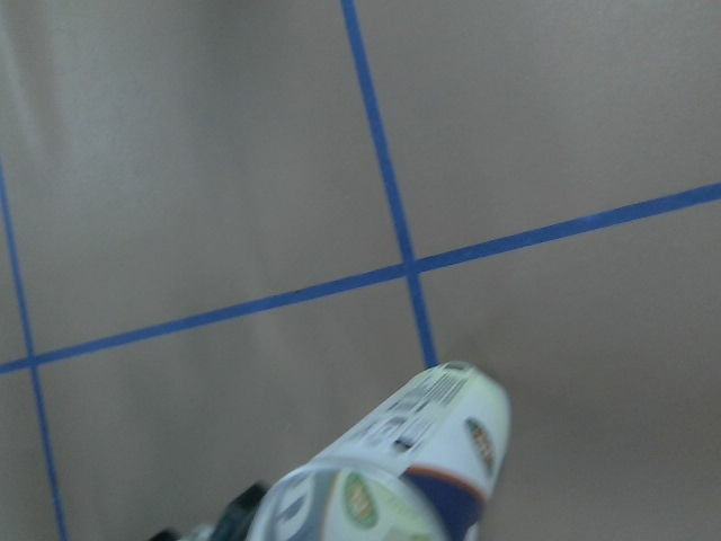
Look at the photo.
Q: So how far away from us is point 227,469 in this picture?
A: The camera is 16.6 in from point 227,469.
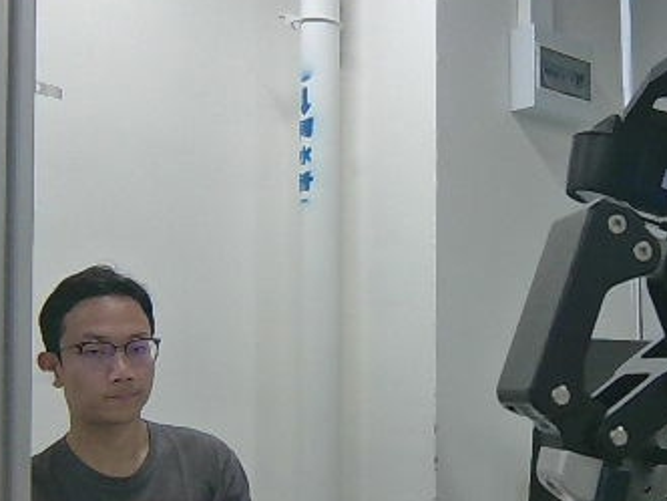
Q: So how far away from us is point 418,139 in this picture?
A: The camera is 104.3 in from point 418,139.
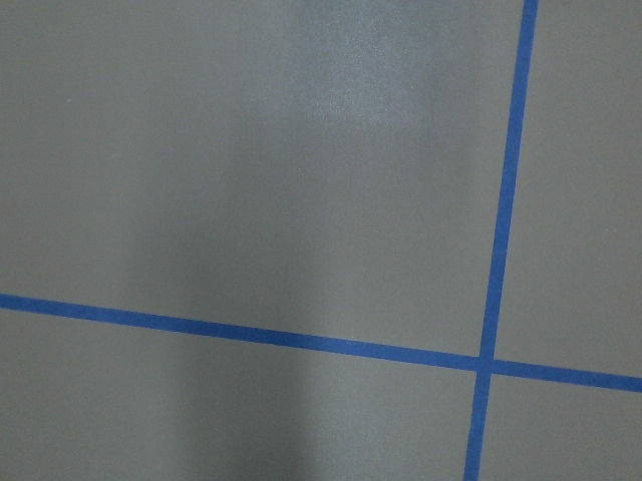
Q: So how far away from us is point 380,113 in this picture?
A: The camera is 13.0 in from point 380,113.
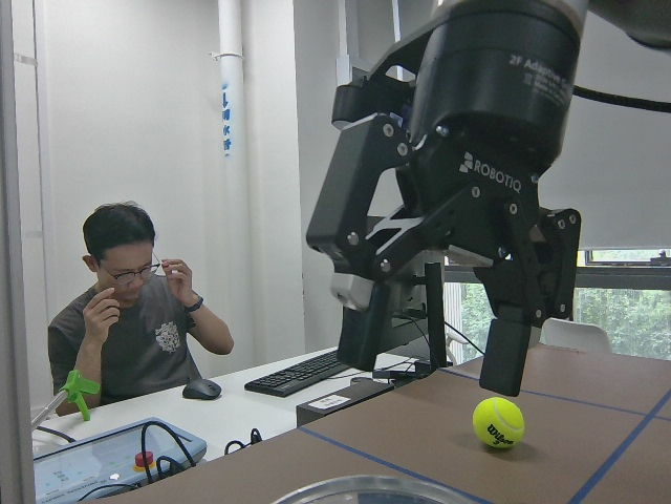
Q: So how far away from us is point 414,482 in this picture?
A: The camera is 22.8 in from point 414,482.
